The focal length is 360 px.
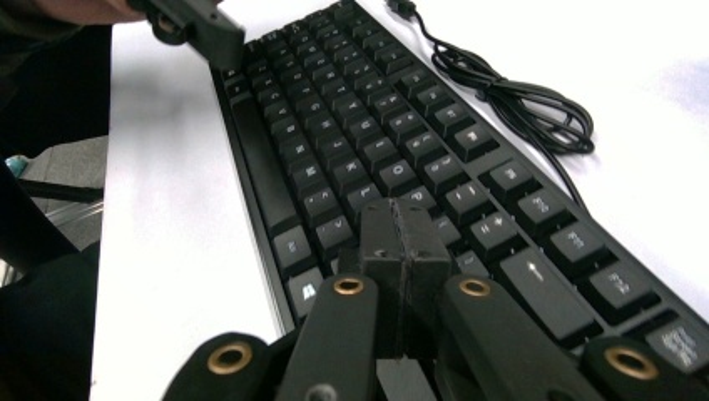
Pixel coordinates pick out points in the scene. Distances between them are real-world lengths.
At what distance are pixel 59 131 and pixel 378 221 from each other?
1.390 metres

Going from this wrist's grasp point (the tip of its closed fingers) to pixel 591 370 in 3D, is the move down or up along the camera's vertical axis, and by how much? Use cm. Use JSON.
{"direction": "down", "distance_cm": 1.7}

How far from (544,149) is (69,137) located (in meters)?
1.390

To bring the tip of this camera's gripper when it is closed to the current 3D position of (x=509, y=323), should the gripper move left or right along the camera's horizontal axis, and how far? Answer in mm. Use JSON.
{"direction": "right", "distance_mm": 16}

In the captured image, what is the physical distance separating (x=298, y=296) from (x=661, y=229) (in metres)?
0.152

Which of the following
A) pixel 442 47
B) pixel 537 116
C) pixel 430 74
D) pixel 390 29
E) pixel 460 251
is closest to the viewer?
pixel 460 251

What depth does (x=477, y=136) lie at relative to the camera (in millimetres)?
172

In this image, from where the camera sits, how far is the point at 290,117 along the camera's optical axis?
8.50 inches

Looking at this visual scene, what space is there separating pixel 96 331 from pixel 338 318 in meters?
0.176

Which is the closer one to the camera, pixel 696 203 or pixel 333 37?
pixel 696 203

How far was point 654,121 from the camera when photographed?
18.1cm

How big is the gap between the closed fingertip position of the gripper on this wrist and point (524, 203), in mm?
69

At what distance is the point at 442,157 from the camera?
0.170m

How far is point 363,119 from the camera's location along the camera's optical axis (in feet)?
0.652

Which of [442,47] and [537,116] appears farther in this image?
[442,47]

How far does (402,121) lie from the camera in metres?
0.190

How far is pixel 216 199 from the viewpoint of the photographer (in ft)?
0.700

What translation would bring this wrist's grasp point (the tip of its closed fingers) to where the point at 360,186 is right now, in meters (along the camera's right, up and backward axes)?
(-0.006, 0.016, -0.064)

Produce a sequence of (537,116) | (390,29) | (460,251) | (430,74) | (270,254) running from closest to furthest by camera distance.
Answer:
(460,251) → (270,254) → (537,116) → (430,74) → (390,29)

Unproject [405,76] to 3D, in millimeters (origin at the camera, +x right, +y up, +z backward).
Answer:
(30, 73, -211)

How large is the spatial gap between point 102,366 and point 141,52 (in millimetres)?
311

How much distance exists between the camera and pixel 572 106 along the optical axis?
184 mm

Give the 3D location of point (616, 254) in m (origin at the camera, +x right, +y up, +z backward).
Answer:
(0.094, -0.019, -0.128)

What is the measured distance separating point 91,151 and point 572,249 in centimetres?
174.0

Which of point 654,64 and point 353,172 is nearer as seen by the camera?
point 353,172

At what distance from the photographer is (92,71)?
96.0 cm

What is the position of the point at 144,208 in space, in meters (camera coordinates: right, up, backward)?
(-0.129, -0.004, -0.223)
